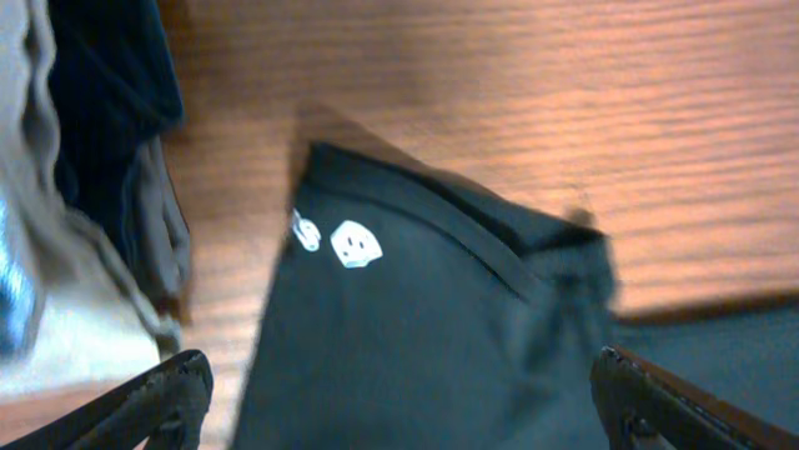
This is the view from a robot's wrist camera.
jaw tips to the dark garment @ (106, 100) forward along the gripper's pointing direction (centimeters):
5
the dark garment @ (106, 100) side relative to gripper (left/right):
left
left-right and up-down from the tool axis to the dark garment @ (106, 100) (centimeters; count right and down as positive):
-9, -5
